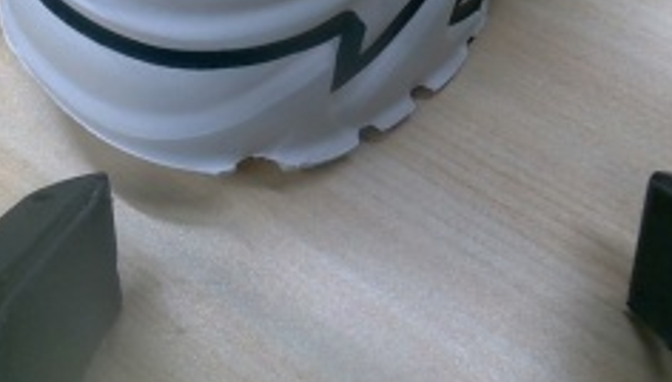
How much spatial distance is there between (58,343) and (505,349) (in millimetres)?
65

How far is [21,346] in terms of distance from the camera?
6.3 cm

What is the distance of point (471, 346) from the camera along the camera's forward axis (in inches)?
3.90

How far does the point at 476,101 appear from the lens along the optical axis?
11.9 cm

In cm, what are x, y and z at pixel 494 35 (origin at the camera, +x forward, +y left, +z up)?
(12.6, -3.2, 3.2)

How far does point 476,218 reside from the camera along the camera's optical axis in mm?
109

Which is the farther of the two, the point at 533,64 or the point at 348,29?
the point at 533,64

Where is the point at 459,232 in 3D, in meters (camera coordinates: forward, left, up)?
(0.107, -0.021, -0.007)

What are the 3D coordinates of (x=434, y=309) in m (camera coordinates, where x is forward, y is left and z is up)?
(0.102, -0.016, -0.019)

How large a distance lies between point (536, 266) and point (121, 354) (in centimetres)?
6.9

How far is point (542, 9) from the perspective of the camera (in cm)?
12.9

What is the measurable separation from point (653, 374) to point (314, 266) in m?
0.055

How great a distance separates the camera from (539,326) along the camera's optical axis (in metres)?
0.100

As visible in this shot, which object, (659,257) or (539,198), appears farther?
(539,198)

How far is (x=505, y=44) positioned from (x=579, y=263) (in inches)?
1.85

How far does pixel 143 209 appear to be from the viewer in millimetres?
109

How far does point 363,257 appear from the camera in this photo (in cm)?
10.5

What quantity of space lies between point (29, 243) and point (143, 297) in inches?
1.41

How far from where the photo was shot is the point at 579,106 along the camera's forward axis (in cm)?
11.9

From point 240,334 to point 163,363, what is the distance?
0.013 metres

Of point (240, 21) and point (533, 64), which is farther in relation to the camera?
point (533, 64)
